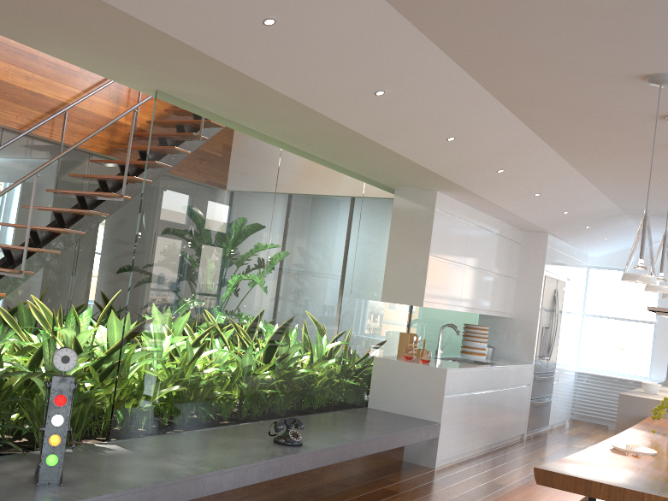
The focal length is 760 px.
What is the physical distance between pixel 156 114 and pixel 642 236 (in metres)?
2.55

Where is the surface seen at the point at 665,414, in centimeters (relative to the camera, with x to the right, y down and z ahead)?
(201, 99, 459)

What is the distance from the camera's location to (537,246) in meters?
8.42

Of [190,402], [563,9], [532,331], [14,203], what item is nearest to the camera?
[563,9]

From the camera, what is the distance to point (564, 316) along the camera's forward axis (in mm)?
9327

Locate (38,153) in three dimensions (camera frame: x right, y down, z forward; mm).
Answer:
(-2463, -810, 6317)

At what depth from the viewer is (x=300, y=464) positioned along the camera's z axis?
433 centimetres

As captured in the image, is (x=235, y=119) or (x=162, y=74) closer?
(x=162, y=74)

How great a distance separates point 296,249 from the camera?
535cm

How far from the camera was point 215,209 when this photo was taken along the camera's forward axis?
15.0 feet

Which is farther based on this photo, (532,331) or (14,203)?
(532,331)

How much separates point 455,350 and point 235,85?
16.7ft

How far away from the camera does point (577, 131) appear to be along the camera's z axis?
4874 millimetres

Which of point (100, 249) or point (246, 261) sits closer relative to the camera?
point (246, 261)

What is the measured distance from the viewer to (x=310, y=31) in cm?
329

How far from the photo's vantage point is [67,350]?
10.4 feet

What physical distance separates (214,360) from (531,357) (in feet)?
15.4

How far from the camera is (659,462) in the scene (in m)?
3.59

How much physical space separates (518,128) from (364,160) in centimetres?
109

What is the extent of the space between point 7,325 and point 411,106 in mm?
3187

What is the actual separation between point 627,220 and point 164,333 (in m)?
5.91

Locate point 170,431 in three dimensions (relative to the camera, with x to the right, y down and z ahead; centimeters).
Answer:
(-95, 105, 437)

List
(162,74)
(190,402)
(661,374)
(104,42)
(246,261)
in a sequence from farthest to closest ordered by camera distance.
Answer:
(661,374)
(246,261)
(190,402)
(162,74)
(104,42)
